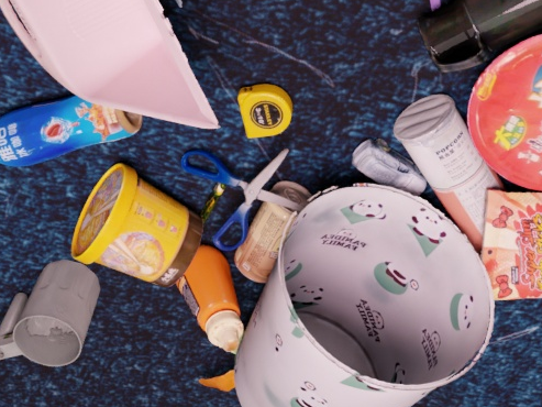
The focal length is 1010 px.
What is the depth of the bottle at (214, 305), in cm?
116.1
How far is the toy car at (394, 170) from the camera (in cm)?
111.2
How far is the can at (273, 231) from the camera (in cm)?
115.9
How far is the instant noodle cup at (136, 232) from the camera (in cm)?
114.6
